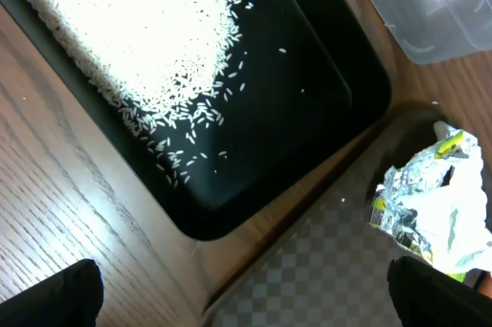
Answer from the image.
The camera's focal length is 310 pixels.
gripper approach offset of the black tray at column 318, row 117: 18 cm.
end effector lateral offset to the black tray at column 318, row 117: Right 6 cm.
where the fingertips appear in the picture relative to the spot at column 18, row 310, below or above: Above.
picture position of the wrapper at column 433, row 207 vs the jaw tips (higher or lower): Higher.
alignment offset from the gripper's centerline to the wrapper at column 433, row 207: Right 15 cm, down 7 cm.
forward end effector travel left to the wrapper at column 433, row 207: 14 cm.
